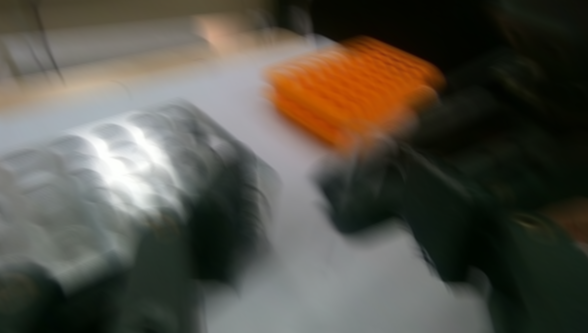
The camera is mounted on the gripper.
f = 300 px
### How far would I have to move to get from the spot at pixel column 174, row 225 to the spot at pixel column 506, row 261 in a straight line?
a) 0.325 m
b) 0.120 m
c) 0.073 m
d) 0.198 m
c

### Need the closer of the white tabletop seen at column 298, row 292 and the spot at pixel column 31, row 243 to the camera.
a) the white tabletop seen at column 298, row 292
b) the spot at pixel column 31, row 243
b

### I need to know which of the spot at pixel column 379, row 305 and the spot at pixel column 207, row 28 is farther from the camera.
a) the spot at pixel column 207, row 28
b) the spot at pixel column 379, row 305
a

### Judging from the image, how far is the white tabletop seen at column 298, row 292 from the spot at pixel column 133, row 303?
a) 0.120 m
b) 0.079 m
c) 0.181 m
c

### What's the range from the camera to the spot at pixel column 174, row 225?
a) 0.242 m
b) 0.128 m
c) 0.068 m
c

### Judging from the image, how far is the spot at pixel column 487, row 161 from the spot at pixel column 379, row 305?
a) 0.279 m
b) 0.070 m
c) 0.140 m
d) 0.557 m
c

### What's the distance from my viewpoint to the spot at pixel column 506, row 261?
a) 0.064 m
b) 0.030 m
a

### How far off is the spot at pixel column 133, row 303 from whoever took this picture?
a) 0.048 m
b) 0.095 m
a

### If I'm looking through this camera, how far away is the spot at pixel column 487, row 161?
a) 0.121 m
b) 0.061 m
a

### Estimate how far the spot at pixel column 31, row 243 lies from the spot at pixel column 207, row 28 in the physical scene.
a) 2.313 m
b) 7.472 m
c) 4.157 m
a

